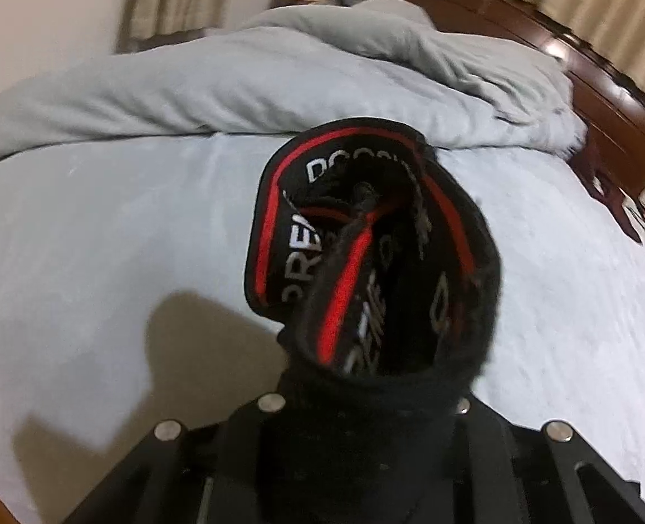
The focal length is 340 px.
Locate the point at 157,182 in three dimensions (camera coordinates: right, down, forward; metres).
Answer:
(-0.210, -0.098, 0.386)

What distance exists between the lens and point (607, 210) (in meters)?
0.97

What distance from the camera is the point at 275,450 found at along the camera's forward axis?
74mm

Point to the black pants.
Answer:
(379, 277)

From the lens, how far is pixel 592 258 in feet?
2.21

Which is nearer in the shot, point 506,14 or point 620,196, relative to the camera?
point 620,196

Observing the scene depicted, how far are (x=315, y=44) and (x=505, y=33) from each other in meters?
1.35

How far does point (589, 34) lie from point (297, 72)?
71.09 inches

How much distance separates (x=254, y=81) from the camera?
18.77 inches

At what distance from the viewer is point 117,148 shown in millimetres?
395

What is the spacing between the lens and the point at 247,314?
1.043 feet

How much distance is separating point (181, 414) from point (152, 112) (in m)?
0.41

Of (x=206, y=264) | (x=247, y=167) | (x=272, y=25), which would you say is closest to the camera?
(x=206, y=264)

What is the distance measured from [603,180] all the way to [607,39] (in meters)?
0.89

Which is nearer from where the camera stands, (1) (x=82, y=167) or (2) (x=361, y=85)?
(1) (x=82, y=167)

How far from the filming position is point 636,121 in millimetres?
1177

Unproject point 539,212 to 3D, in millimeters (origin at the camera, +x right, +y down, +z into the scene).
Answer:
(544, -127, 732)

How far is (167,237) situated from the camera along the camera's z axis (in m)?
0.34
